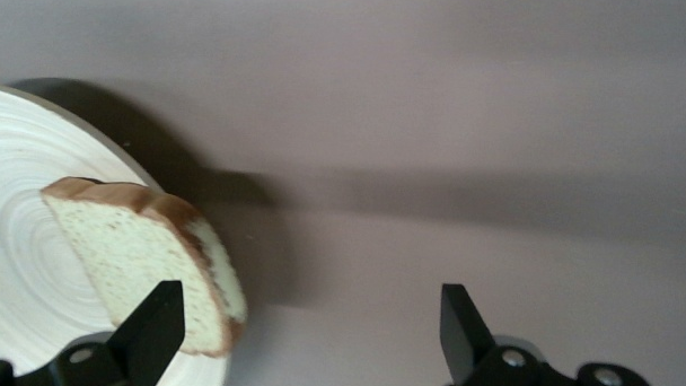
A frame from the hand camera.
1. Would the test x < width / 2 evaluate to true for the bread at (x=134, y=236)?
yes
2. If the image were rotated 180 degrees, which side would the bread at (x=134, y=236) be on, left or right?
right
